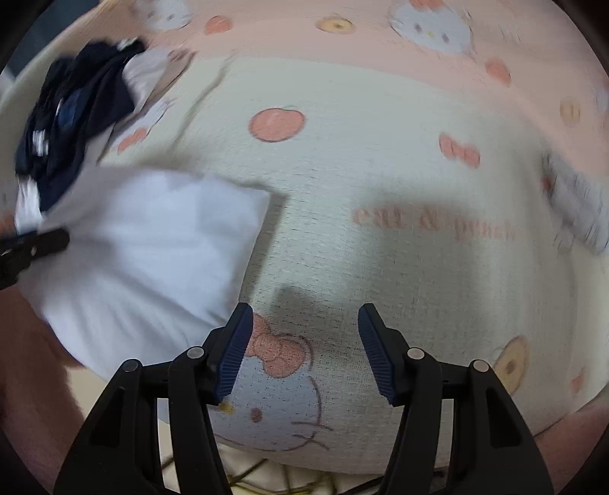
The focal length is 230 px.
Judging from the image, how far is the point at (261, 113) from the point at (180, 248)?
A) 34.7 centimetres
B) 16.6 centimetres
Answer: B
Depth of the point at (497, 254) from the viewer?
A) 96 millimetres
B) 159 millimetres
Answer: B
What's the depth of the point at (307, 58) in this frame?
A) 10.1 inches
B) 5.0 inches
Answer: A
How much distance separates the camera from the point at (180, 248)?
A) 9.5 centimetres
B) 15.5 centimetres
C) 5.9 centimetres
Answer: B
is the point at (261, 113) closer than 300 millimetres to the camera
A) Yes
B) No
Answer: A
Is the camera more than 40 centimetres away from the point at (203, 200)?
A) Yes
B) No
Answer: B
